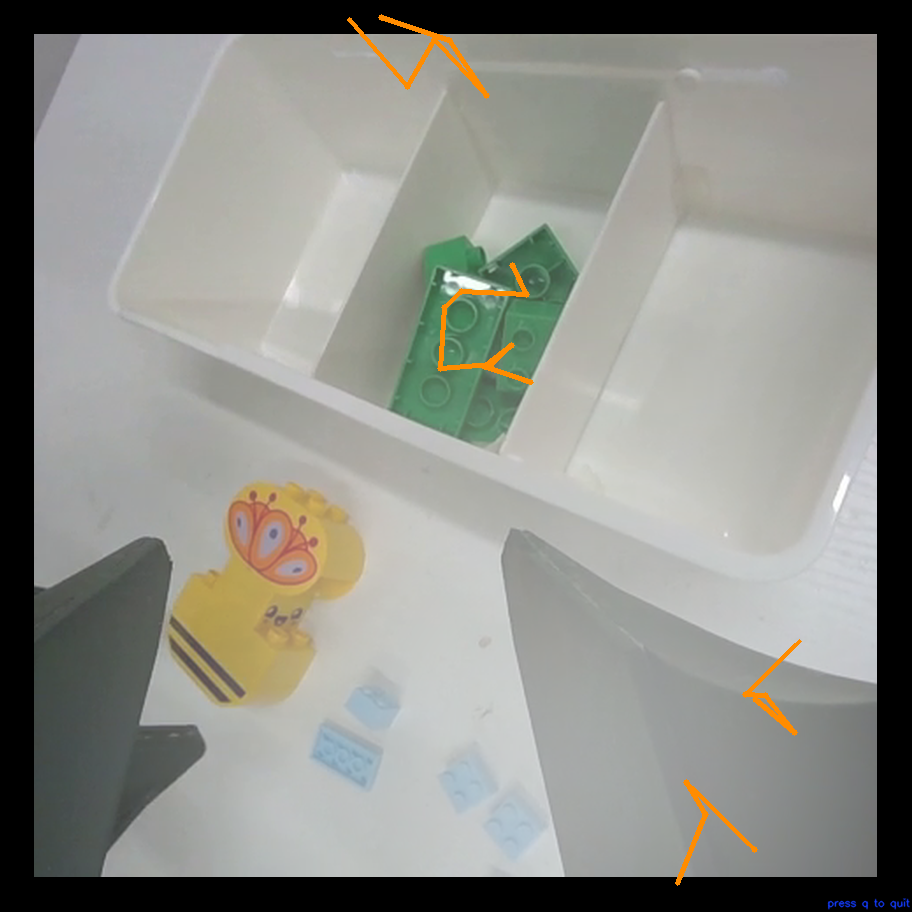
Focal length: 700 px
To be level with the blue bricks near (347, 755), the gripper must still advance 1 cm.
